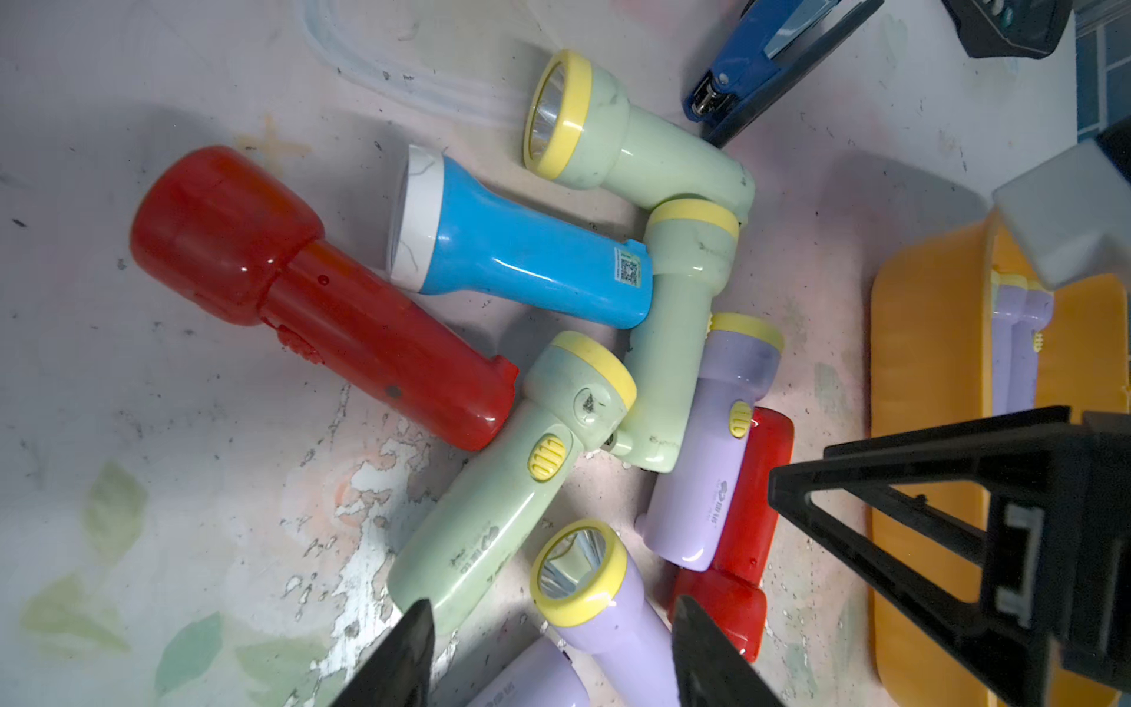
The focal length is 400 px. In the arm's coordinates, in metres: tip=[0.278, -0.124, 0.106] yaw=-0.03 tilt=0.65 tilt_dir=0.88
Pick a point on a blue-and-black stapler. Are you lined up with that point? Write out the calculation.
Blue-and-black stapler: at (764, 60)
Spot straight below the gripper: (487, 526)
Error right in the image ~ 0.158 m
Error up in the image ~ 0.220 m
Image right, in the arm's axes = (cos(yaw), sin(yaw)) = (cos(-0.03), sin(-0.03)) = (1.000, -0.030)
Image up, in the arm's axes = (-sin(yaw), cos(yaw)) = (0.030, 1.000)
Move = error right * image right + error up * image up = 0.158 * (1.000, -0.030) + 0.220 * (0.030, 1.000) = (0.165, 0.215) m
Goal = tip + move = (0.278, -0.124) + (0.165, 0.215) = (0.443, 0.091) m
Distance to move = sqrt(0.165**2 + 0.215**2) = 0.271 m
Lined up (within 0.02 m)? 0.271 >= 0.02, so no
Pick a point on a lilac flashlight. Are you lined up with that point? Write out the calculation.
Lilac flashlight: at (587, 587)
Spot straight below the gripper: (487, 526)
Error right in the image ~ 0.040 m
Error up in the image ~ -0.027 m
Image right, in the arm's axes = (cos(yaw), sin(yaw)) = (cos(-0.03), sin(-0.03)) = (1.000, -0.030)
Image up, in the arm's axes = (-sin(yaw), cos(yaw)) = (0.030, 1.000)
Move = error right * image right + error up * image up = 0.040 * (1.000, -0.030) + (-0.027) * (0.030, 1.000) = (0.039, -0.028) m
Goal = tip + move = (0.278, -0.124) + (0.039, -0.028) = (0.317, -0.152) m
Distance to move = sqrt(0.039**2 + (-0.028)**2) = 0.048 m
Lined up (within 0.02 m)? 0.048 >= 0.02, so no
